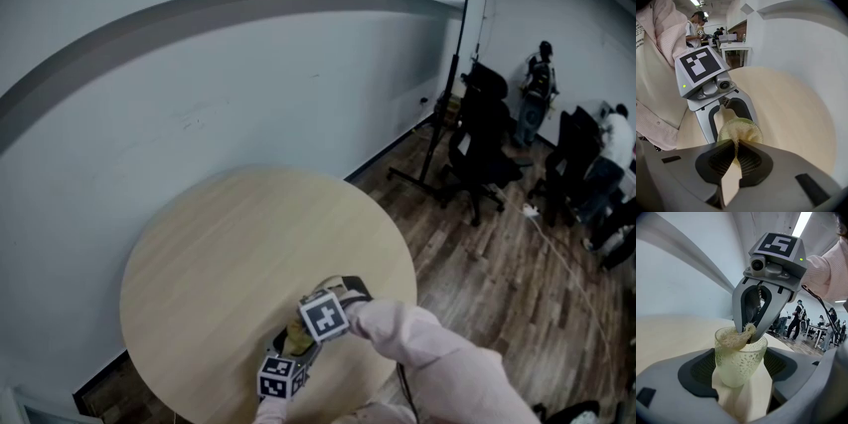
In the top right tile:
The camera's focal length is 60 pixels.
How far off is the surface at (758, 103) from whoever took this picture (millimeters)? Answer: 259 millimeters
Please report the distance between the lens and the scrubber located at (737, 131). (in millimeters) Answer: 109 millimeters
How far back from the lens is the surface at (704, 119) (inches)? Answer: 3.8 inches
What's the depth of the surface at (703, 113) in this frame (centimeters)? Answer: 9.5 centimeters
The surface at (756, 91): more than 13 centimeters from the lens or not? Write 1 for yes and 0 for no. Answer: 1
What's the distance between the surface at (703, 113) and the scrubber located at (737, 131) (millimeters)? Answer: 69 millimeters
